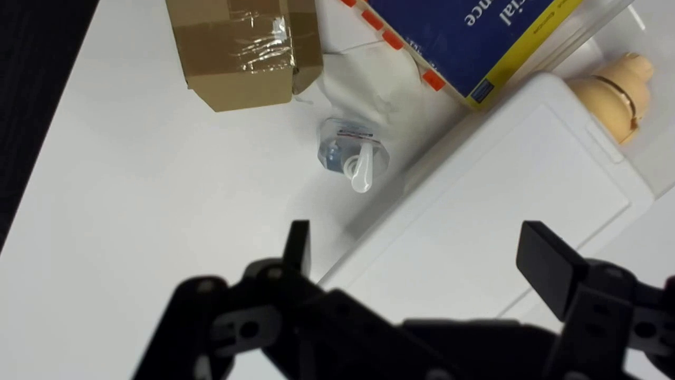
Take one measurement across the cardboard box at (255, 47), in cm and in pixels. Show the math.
Real size ~ 14.4 cm
Edges: (180, 57), (319, 40)
Apparent size = sqrt((319 - 180)**2 + (57 - 40)**2) = 140 px
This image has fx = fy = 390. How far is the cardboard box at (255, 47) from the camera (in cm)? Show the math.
Depth = focal length * real size / apparent size = 390 * 14.4 / 140 = 40.1 cm
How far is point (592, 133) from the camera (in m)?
0.38
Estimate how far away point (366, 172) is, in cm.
36.7
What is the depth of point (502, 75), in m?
0.44
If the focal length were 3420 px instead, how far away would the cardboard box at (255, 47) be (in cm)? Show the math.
Depth = focal length * real size / apparent size = 3420 * 14.4 / 140 = 351.8 cm
